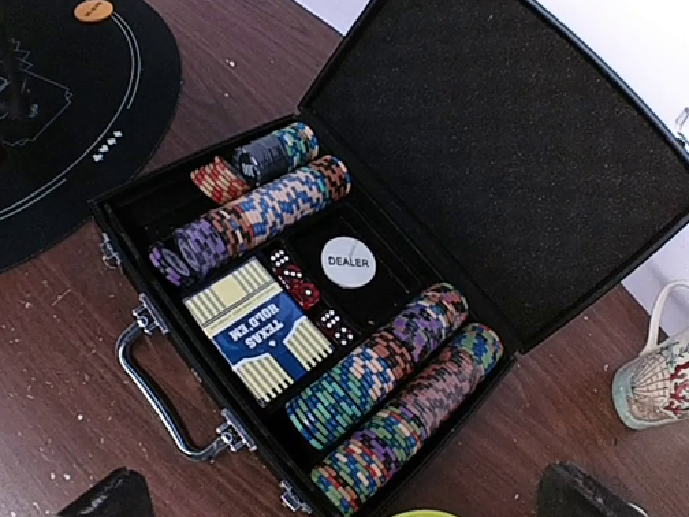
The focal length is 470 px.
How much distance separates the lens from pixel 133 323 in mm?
285

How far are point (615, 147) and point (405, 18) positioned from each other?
0.192m

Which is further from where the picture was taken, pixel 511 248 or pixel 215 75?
pixel 215 75

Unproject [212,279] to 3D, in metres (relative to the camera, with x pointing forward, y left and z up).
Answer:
(0.319, 0.093, -0.015)

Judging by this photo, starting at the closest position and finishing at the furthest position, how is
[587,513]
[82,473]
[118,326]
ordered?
1. [587,513]
2. [82,473]
3. [118,326]

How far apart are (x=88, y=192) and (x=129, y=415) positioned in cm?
18.4

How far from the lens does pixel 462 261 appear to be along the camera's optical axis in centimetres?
38.0

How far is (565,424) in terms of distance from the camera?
0.381m

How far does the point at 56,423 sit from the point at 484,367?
306 millimetres

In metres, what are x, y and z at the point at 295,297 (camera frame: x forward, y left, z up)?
(0.338, 0.035, -0.028)

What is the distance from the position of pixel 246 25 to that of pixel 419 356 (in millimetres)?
441

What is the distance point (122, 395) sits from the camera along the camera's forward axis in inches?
10.97

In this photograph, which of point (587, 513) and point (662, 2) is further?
point (662, 2)

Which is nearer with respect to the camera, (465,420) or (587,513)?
(587,513)

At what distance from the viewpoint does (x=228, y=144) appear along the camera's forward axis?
1.224 feet

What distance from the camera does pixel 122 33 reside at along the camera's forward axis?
441mm

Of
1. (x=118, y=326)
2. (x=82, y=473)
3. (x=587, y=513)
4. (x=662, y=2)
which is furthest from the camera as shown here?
(x=662, y=2)

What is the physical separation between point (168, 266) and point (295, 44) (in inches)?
14.03

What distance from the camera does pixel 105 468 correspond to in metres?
0.252

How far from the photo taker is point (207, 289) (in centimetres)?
31.1

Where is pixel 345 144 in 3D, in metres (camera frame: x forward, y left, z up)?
(0.401, -0.001, 0.100)

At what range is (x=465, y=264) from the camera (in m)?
0.379

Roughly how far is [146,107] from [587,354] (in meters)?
0.505
